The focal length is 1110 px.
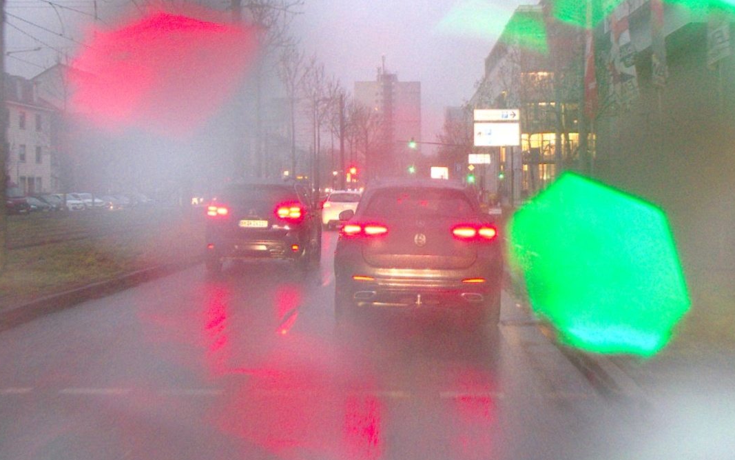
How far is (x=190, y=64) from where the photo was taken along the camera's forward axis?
29.0 meters

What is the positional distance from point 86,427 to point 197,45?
2280cm

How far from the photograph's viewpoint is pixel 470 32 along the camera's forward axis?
48.4m

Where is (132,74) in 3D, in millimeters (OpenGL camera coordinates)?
(-14219, 8990, -68303)

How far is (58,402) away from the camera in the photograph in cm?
818

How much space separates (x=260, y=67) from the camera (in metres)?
42.0

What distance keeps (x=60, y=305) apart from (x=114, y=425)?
715cm

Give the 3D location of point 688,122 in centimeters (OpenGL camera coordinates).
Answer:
(1714, 545, -5831)

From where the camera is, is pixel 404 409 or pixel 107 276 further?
pixel 107 276

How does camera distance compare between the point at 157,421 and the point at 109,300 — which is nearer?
the point at 157,421

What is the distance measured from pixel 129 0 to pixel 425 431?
19.4 metres

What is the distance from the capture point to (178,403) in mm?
7949

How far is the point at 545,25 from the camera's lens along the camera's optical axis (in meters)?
47.9

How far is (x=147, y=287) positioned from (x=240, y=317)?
88.0 inches

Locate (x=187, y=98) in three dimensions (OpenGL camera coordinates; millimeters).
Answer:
(-4600, 3209, -28850)

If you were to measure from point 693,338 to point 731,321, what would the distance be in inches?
44.2

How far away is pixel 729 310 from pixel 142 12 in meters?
19.3

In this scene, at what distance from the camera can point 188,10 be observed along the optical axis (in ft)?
95.2

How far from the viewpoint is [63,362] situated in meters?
9.76

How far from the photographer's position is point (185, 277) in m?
19.4

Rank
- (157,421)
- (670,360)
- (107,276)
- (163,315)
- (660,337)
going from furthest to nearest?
(107,276) → (163,315) → (660,337) → (670,360) → (157,421)

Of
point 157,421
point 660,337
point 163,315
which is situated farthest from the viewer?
point 163,315

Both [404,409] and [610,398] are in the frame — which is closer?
[610,398]
